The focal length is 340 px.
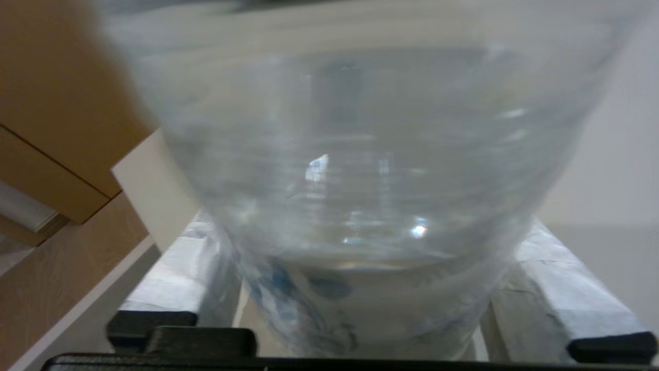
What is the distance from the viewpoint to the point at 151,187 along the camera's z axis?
0.24 meters
